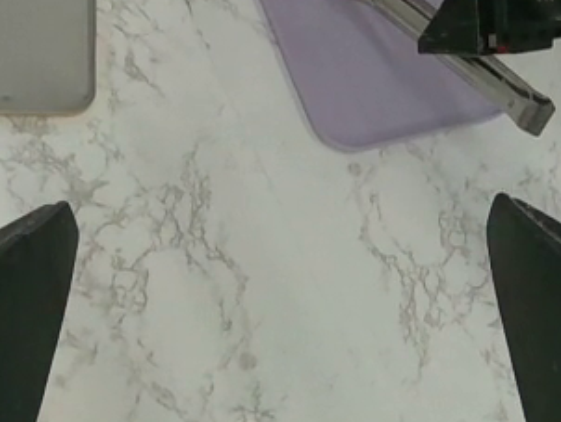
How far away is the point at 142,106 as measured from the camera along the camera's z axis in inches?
23.88

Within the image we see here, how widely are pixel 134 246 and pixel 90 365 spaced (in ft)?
0.303

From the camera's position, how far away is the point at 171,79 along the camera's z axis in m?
0.624

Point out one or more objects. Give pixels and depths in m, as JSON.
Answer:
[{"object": "lilac tray", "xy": [322, 28], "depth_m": 0.688}]

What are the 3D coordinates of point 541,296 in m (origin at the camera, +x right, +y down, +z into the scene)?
(0.042, 0.014, 0.120)

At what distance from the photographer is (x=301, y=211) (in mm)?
617

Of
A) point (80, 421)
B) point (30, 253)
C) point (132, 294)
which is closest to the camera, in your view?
point (30, 253)

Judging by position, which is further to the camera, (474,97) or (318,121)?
(474,97)

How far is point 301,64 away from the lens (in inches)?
26.25

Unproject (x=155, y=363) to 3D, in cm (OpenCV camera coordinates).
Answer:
(-9.0, 10.8, 54.1)

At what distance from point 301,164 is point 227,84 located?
0.097 meters

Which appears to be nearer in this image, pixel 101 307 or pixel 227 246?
pixel 101 307

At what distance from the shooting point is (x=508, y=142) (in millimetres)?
710

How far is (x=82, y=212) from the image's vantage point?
1.842 feet

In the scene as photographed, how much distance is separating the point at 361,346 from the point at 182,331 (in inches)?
5.60

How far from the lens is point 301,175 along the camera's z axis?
2.063 ft

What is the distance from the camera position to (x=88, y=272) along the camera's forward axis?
548 mm

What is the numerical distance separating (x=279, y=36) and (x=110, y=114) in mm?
179
